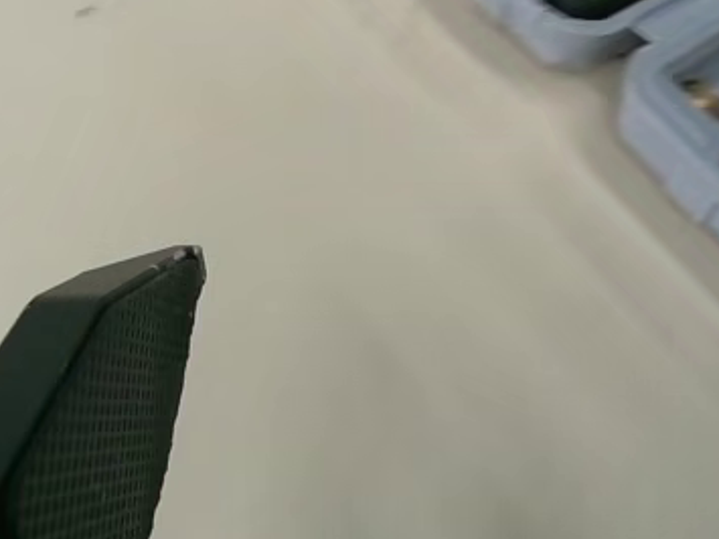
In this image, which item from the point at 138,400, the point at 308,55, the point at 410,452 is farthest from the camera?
the point at 308,55

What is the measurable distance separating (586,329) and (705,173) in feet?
0.148

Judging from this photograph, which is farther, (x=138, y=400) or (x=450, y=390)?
(x=450, y=390)

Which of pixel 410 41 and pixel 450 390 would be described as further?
pixel 410 41

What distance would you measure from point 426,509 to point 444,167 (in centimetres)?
8.2

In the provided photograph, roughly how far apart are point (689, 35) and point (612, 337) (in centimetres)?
8.2

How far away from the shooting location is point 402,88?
0.682ft

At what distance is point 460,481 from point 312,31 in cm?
12.6

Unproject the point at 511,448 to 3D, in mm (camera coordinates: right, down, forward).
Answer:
(32, 37, 167)

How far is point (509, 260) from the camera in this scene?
0.608ft

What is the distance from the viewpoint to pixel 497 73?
0.210 metres

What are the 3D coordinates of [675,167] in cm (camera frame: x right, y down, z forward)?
(7.5, -2.4, 18.1)

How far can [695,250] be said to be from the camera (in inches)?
7.33

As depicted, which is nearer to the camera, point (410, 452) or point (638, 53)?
point (410, 452)

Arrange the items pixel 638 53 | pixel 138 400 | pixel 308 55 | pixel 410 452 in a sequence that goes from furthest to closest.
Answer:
1. pixel 308 55
2. pixel 638 53
3. pixel 410 452
4. pixel 138 400

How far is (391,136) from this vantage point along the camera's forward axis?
20.1 cm

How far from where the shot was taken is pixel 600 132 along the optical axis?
0.201m

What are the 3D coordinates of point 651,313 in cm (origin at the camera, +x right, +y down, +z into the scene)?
(6.7, 1.0, 18.0)

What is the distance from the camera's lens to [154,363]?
8.9 cm

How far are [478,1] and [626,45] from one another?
0.045 meters

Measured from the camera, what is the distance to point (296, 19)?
0.219m

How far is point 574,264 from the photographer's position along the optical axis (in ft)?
0.606
